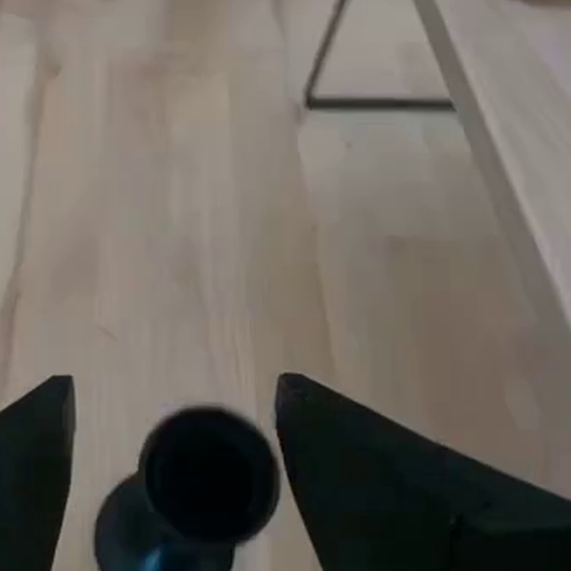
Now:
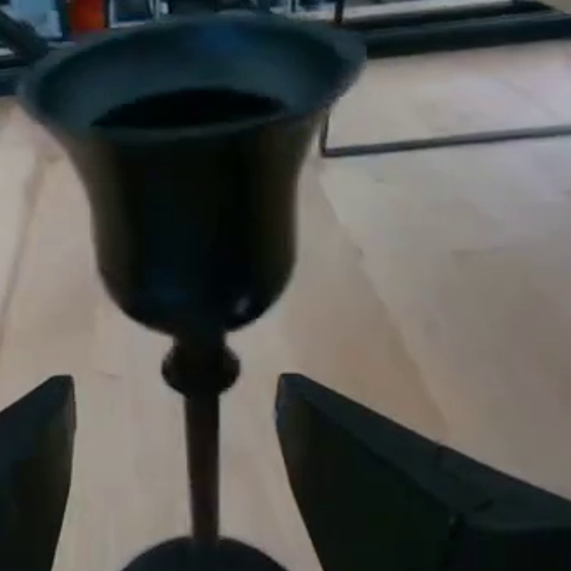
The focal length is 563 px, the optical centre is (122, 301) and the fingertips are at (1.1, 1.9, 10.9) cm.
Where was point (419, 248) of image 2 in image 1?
[364, 229]
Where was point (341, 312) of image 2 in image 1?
[289, 292]
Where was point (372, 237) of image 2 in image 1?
[329, 207]
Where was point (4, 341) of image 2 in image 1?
[19, 302]
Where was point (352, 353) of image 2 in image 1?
[291, 340]
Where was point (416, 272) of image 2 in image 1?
[355, 256]
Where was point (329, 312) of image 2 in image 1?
[280, 291]
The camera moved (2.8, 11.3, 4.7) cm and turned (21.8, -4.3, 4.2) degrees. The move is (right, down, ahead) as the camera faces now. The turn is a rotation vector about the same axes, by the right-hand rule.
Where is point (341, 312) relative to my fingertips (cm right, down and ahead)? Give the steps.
Same point in image 1: (289, 292)
Lens distortion: small
Corrected for the turn = (289, 292) rotated by (-21.8, 4.3, -4.2) degrees = (357, 503)
Disparity in y = 503 − 312 = 191 px
Pixels from centre = 503 − 301 = 202 px
Depth = (focal length × move down − pixels from centre × move ahead) / disparity = (563 × 11.3 − 202 × 4.7) / 191 = (6361.9 − 949.4) / 191 = 5412.5 / 191 = 28.3 cm
Right of the camera = (x − centre x) × depth / focal length = (341 − 122) × 28.3 / 563 = 11.0 cm
Down from the camera = (y − centre y) × depth / focal length = (312 − 301) × 28.3 / 563 = 0.6 cm
From the fingertips = (right, down, depth) − fingertips = (11.0, 0.6, 28.3) − (1.1, 1.9, 10.9) = (9.9, -1.3, 17.4) cm
Would closing now pinch that exact spot? no
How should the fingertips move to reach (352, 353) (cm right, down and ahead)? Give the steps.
Same point in image 1: (291, 340)
Lens distortion: small
Corrected for the turn = (291, 340) rotated by (-21.8, 4.3, -4.2) degrees = (371, 560)
Disparity in y = 560 − 353 = 207 px
Pixels from centre = 560 − 301 = 259 px
Depth = (focal length × move down − pixels from centre × move ahead) / disparity = (563 × 11.3 − 259 × 4.7) / 207 = (6361.9 − 1217.3) / 207 = 5144.6 / 207 = 24.9 cm
Right of the camera = (x − centre x) × depth / focal length = (352 − 122) × 24.9 / 563 = 10.2 cm
Down from the camera = (y − centre y) × depth / focal length = (353 − 301) × 24.9 / 563 = 2.3 cm
From the fingertips = (right, down, depth) − fingertips = (10.2, 2.3, 24.9) − (1.1, 1.9, 10.9) = (9.1, 0.4, 14.0) cm
Would closing now pinch that exact spot? no
